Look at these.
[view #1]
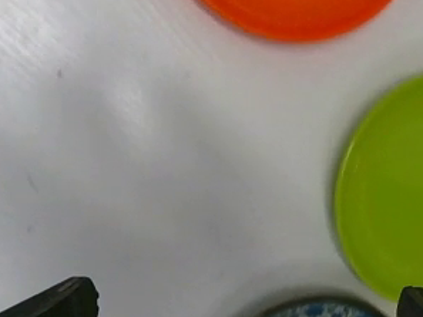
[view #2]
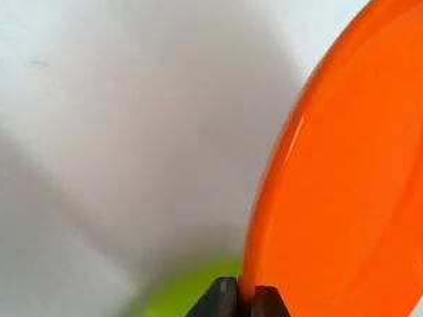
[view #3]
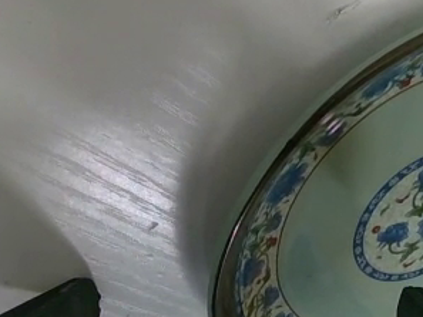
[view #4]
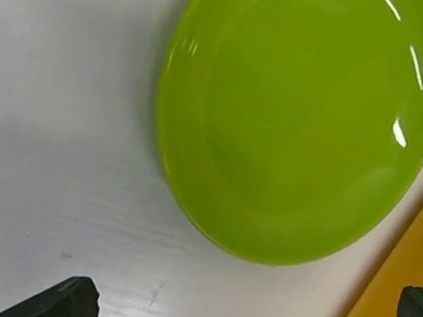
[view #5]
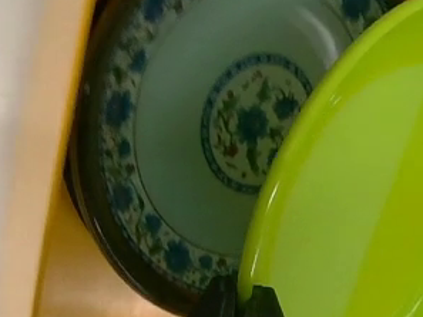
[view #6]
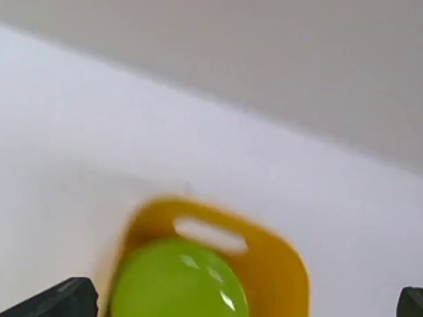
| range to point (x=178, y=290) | 555 millimeters. |
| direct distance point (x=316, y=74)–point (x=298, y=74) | 24 millimeters. |
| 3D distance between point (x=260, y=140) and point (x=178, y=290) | 291 millimeters. |
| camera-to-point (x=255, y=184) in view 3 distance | 143 millimeters. |
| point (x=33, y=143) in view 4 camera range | 212 millimeters. |
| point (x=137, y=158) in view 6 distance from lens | 670 millimeters. |
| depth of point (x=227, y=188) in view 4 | 247 millimeters. |
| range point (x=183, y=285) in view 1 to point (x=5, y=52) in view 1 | 152 millimeters. |
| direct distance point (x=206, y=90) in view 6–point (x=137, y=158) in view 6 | 149 millimeters. |
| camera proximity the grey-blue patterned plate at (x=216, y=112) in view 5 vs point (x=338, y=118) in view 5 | Point (x=338, y=118) in view 5. |
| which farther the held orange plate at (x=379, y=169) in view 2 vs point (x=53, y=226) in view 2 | Point (x=53, y=226) in view 2. |
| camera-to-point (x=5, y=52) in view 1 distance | 288 millimeters. |
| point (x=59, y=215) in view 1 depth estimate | 302 millimeters. |
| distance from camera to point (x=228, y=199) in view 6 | 709 millimeters. |
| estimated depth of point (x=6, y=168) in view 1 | 294 millimeters. |
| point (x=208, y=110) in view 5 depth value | 204 millimeters. |
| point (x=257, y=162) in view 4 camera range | 251 millimeters. |
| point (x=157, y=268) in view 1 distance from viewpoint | 317 millimeters. |
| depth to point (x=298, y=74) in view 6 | 726 millimeters. |
